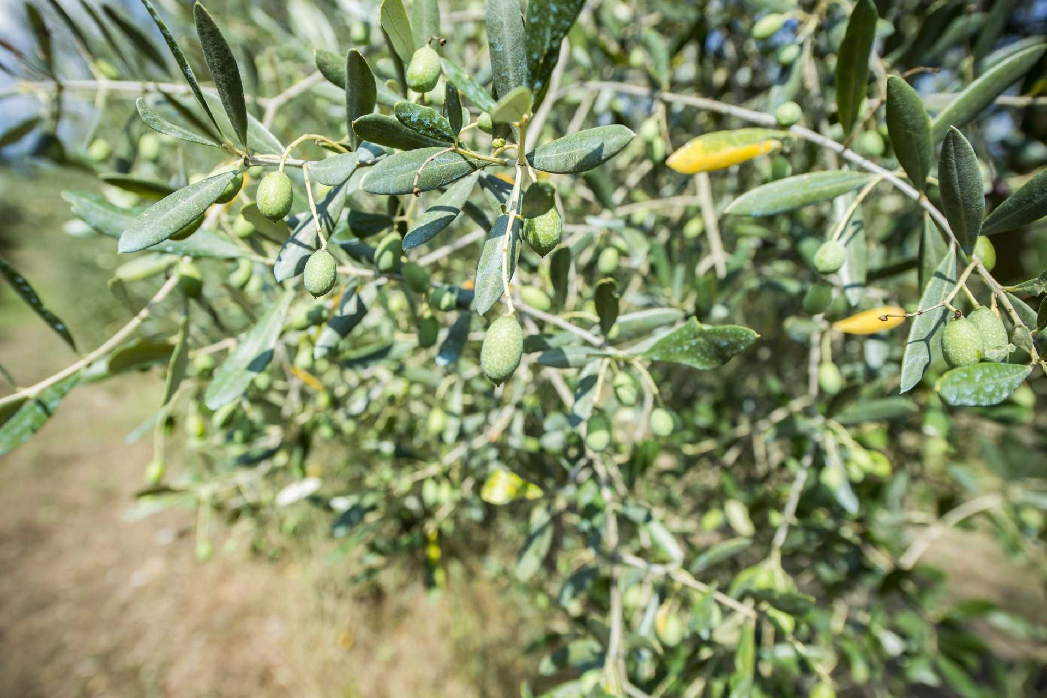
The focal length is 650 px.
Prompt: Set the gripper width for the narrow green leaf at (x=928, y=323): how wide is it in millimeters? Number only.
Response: 10

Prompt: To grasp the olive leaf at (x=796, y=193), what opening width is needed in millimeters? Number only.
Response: 12

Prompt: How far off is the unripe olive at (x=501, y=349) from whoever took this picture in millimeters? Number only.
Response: 174

